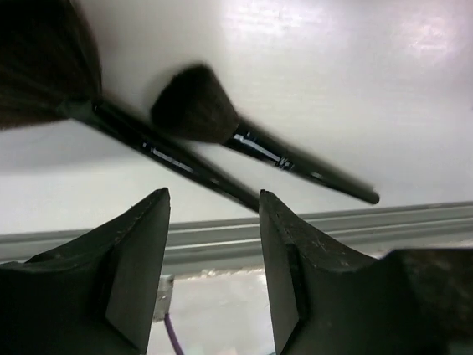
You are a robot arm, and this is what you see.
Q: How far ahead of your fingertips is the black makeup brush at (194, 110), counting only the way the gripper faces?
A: 2.5 centimetres.
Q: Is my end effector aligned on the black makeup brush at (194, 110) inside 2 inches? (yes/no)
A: Yes.
